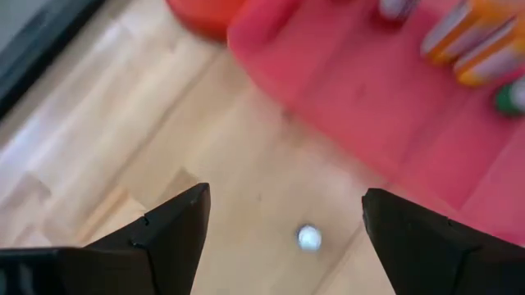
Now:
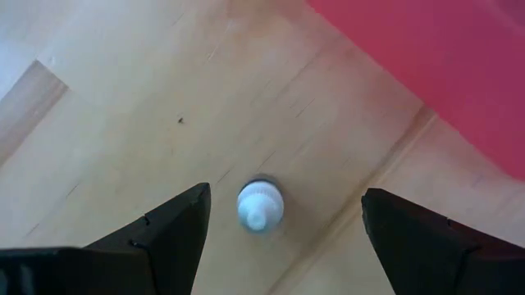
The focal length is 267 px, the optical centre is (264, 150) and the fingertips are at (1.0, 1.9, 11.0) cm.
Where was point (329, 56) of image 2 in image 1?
[332, 159]
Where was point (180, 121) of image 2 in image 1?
[259, 198]
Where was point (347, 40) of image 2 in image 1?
[341, 149]
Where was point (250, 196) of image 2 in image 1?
[305, 233]
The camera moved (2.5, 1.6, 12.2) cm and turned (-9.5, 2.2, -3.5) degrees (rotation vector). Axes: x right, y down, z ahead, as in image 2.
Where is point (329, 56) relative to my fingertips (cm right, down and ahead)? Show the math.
Same point in image 1: (332, 159)
Lens distortion: small
With the camera's turn undone = (332, 159) rotated by (9.5, -2.2, 3.5) degrees = (322, 118)
Shift in y = 118 − 56 = 62 px
Pixels from centre = 118 − 150 = -32 px
Depth = (focal length × move down − pixels from centre × move ahead) ÷ shift = (267 × 1.6 − (-32) × 12.2) ÷ 62 = (427.2 − (-390.4)) ÷ 62 = 817.6 ÷ 62 = 13.2 cm
Right of the camera = (x − centre x) × depth ÷ focal length = (329 − 264) × 13.2 ÷ 267 = 3.2 cm
Down from the camera = (y − centre y) × depth ÷ focal length = (56 − 150) × 13.2 ÷ 267 = -4.6 cm
Offset = (right, down, depth) − fingertips = (3.2, -4.6, 13.2) − (1.0, 1.9, 11.0) = (2.2, -6.5, 2.2) cm
If I closed now, would that point be between the fingertips? no
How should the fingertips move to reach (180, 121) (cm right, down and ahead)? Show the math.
Same point in image 1: (259, 198)
Lens distortion: small
With the camera's turn undone = (259, 198) rotated by (9.5, -2.2, 3.5) degrees = (247, 153)
Shift in x = 247 − 180 = 67 px
Pixels from centre = 247 − 264 = -17 px
Depth = (focal length × move right − pixels from centre × move ahead) ÷ shift = (267 × 2.5 − (-17) × 12.2) ÷ 67 = (667.5 − (-207.4)) ÷ 67 = 874.9 ÷ 67 = 13.1 cm
Right of the camera = (x − centre x) × depth ÷ focal length = (180 − 264) × 13.1 ÷ 267 = -4.1 cm
Down from the camera = (y − centre y) × depth ÷ focal length = (121 − 150) × 13.1 ÷ 267 = -1.4 cm
Offset = (right, down, depth) − fingertips = (-4.1, -1.4, 13.1) − (1.0, 1.9, 11.0) = (-5.1, -3.3, 2.1) cm
If I closed now, would that point be between the fingertips? no
